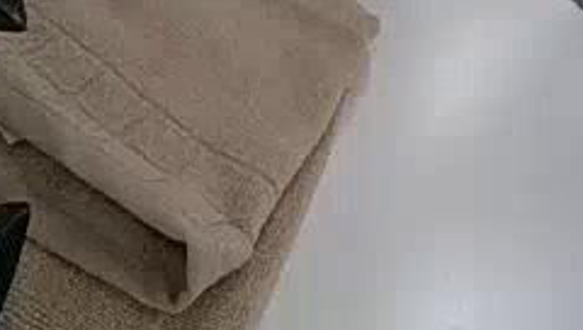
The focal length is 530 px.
| the towel near [195, 32] observed depth (meters) | 0.299 |
| the surface at [163, 280] observed depth (meters) | 0.208 |
| the surface at [363, 323] observed depth (meters) | 0.263 |
| the surface at [98, 105] observed depth (meters) | 0.236 |
| the surface at [69, 112] observed depth (meters) | 0.217 |
| the surface at [404, 74] observed depth (meters) | 0.410 |
